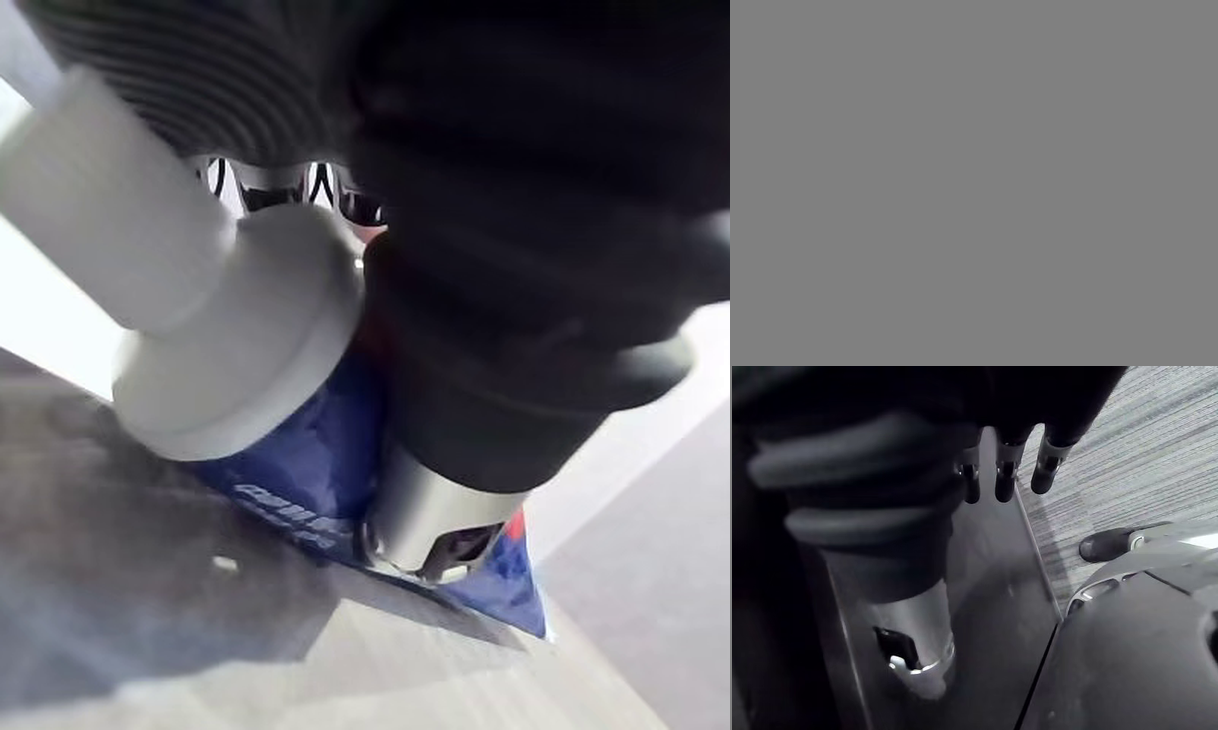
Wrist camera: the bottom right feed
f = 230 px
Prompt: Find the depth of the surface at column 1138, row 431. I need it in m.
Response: 0.482 meters

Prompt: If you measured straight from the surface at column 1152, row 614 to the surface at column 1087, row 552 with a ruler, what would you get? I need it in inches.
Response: 17.8 inches

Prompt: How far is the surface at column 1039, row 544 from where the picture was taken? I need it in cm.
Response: 58.4 centimeters

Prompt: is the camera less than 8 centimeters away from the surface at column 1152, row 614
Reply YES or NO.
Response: NO

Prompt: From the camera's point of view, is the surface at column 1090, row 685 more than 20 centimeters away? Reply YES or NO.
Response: NO

